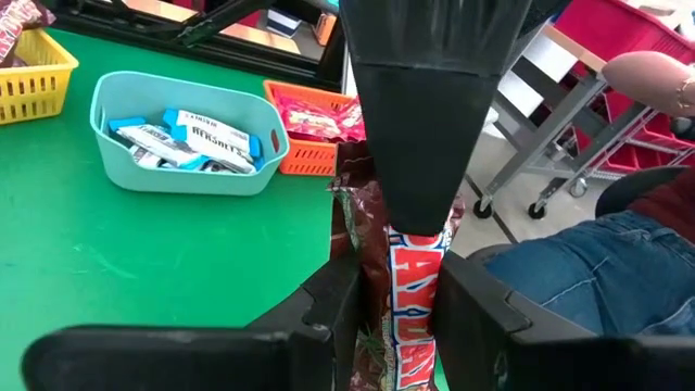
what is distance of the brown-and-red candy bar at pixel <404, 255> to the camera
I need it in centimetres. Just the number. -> 8.3
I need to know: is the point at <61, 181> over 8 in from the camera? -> Yep
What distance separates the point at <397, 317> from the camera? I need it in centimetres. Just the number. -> 8.8
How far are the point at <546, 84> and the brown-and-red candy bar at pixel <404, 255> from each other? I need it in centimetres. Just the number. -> 265.7
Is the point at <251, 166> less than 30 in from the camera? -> Yep
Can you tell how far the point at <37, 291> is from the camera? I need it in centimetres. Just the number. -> 21.8
